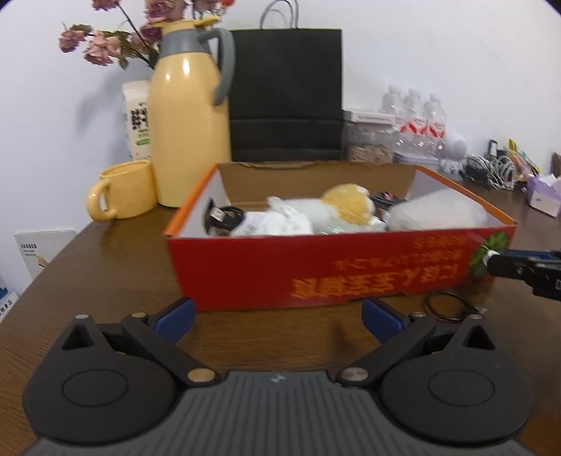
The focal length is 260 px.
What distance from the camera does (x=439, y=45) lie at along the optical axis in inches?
18.87

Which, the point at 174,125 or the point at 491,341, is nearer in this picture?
the point at 491,341

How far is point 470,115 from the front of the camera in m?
0.57

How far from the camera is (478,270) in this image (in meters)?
0.20

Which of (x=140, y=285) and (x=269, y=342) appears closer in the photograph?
(x=269, y=342)

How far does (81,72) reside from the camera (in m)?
0.47

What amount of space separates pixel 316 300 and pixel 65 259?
0.33 meters

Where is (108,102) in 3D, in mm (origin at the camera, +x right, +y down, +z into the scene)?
(-458, -354, 526)

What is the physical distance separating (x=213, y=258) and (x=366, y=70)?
0.61 metres

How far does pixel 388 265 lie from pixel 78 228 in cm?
90.3

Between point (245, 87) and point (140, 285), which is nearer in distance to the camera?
point (140, 285)

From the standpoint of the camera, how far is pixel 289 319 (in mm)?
196

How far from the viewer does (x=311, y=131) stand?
1.627 ft

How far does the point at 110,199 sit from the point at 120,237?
0.09m

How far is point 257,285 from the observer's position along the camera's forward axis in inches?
7.40

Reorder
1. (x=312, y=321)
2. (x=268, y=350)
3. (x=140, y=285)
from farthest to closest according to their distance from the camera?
(x=140, y=285) > (x=312, y=321) > (x=268, y=350)

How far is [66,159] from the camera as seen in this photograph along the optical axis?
1.899 feet

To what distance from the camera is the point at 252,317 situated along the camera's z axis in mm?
197

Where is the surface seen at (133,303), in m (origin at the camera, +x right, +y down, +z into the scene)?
(-0.134, 0.064, 0.208)

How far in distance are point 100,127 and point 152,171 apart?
0.38 meters

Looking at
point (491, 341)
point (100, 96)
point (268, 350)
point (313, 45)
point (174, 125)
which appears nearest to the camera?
point (491, 341)

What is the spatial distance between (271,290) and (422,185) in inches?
12.36

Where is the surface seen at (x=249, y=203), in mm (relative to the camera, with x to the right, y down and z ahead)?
(-45, -47, 393)
